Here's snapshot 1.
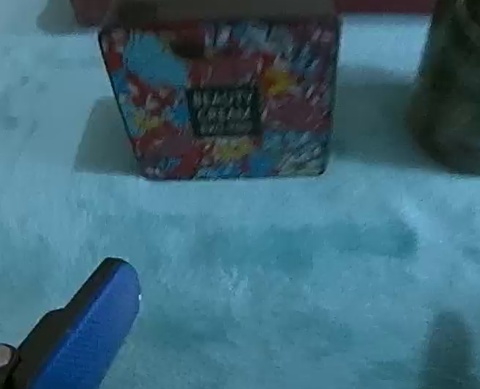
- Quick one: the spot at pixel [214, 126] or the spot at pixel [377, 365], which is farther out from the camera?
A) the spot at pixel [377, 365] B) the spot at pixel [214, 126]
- B) the spot at pixel [214, 126]
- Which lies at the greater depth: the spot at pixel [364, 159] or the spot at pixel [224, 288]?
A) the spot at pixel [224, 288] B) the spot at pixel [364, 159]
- B) the spot at pixel [364, 159]
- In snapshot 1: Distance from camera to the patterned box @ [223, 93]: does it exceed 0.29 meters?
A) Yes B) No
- B) No
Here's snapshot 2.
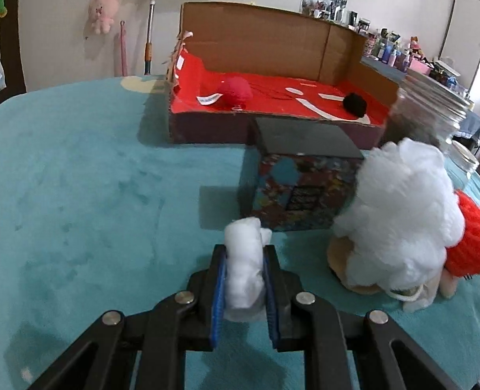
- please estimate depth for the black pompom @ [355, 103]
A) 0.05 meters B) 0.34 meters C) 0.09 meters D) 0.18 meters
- B) 0.34 meters
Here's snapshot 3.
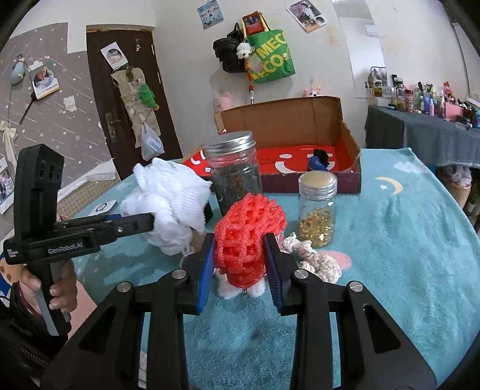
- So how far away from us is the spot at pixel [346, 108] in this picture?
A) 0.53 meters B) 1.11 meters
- B) 1.11 meters
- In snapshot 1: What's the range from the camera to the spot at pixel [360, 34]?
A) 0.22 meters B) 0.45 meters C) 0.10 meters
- A) 0.22 meters
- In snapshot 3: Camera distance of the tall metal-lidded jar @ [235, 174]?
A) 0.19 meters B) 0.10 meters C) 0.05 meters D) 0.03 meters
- A) 0.19 meters
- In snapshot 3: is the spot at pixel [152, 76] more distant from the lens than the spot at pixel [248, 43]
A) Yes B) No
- A) Yes
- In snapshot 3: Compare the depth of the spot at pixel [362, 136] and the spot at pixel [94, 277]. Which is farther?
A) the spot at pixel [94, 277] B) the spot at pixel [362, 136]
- B) the spot at pixel [362, 136]
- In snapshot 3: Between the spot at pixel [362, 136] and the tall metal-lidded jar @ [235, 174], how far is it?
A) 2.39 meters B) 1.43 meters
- B) 1.43 meters
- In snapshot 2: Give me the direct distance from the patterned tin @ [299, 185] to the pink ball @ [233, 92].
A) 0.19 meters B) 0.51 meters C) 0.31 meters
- A) 0.19 meters
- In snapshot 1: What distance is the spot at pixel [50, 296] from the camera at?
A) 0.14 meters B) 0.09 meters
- A) 0.14 meters
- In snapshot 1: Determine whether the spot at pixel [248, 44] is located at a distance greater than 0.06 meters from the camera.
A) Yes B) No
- A) Yes
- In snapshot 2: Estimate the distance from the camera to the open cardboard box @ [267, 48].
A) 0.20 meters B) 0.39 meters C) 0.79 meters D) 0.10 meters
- B) 0.39 meters
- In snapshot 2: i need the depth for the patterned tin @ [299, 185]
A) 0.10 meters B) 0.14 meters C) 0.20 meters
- B) 0.14 meters
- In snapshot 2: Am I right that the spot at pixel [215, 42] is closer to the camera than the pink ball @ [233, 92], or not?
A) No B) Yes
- A) No
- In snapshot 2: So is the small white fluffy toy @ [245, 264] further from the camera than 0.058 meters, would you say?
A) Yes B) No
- A) Yes
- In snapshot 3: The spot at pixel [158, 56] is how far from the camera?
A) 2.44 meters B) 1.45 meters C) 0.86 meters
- B) 1.45 meters
